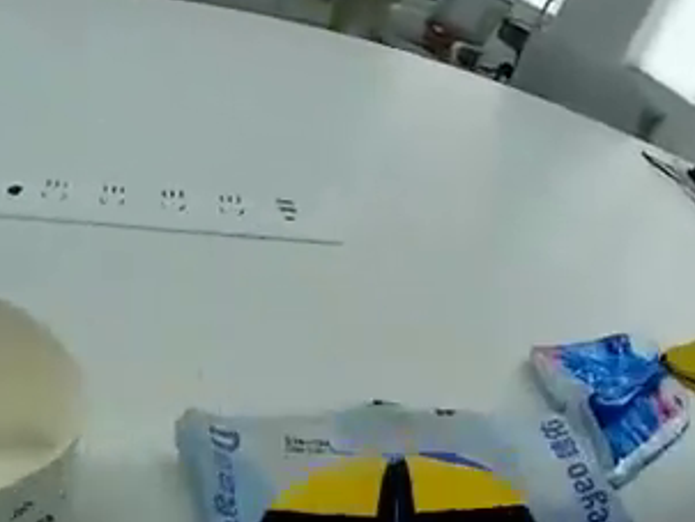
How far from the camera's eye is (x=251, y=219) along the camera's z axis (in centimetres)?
32.8

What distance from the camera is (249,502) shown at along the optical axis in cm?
16.9

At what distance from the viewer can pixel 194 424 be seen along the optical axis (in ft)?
0.58

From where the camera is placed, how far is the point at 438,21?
8.752 feet

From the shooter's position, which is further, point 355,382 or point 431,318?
point 431,318

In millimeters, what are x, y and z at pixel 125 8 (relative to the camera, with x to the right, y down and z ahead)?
(-338, -366, 594)

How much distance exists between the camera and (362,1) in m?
3.07

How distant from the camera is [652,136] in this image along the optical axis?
2.03 metres

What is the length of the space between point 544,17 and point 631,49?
72.3 centimetres

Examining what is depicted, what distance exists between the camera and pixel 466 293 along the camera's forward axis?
0.34 metres

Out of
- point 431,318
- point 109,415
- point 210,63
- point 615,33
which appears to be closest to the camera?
point 109,415

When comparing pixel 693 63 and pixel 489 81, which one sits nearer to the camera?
pixel 489 81

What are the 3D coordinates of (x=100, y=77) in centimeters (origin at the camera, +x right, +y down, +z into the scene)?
(-24.9, -17.7, 41.2)

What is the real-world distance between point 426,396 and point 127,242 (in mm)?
195

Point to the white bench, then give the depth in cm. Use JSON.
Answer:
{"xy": [337, 136], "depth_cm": 47.0}

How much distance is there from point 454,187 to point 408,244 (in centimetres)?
13.7

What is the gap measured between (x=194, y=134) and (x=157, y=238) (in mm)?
139

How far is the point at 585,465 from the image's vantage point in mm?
226
